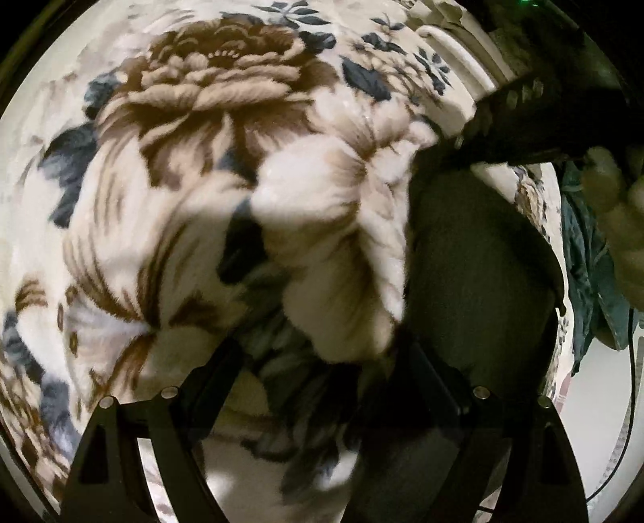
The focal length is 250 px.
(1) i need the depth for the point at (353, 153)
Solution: The depth is 0.131 metres.
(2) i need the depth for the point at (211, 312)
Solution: The depth is 0.095 metres.
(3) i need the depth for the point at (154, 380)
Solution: The depth is 0.079 metres.
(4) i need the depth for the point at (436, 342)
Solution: The depth is 0.127 metres.
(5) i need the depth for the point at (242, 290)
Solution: The depth is 0.101 metres.
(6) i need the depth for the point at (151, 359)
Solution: The depth is 0.080 metres.
